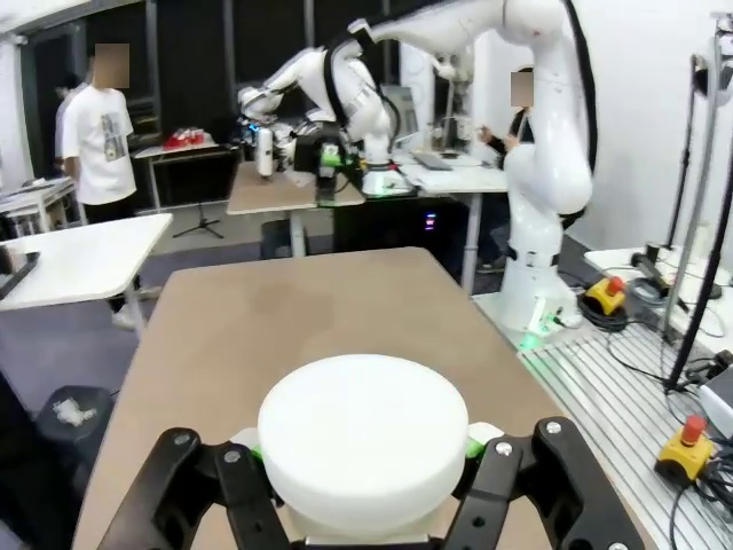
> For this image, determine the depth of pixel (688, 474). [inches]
17.6 inches
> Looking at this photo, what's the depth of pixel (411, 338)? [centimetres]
64.7 centimetres
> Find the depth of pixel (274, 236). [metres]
2.411 metres
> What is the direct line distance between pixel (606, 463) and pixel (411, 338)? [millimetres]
390 millimetres
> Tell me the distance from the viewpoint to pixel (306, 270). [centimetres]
86.9 centimetres
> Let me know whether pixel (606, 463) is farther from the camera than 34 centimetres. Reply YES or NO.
YES
